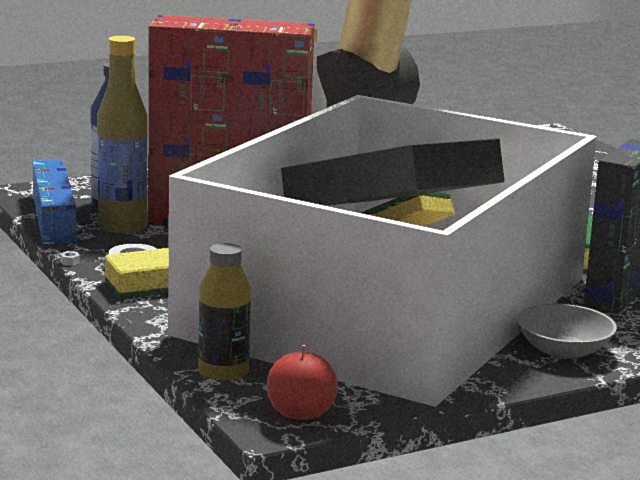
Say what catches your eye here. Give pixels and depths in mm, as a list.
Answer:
- bottle (224, 315): 1454 mm

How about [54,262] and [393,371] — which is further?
[54,262]

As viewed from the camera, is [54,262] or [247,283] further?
[54,262]

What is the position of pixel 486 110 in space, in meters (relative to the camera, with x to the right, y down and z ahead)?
(0.623, -0.484, 5.778)

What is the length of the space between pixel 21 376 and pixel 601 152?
163.9 cm

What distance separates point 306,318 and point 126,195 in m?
0.44

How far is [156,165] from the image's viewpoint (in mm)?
1866

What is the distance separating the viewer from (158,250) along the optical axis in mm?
1715

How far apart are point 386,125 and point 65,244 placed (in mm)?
404

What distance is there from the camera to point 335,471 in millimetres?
3069

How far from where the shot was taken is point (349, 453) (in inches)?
54.32

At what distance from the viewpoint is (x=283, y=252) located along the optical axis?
1.48m

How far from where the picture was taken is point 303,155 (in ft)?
5.71

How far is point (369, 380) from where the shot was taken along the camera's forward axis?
146.8 cm

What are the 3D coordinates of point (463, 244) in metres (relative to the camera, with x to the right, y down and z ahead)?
(0.132, 0.004, 1.423)

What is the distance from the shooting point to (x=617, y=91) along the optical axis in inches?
241.65

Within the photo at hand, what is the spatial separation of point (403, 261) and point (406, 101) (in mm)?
690

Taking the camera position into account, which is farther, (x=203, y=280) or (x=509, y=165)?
(x=509, y=165)
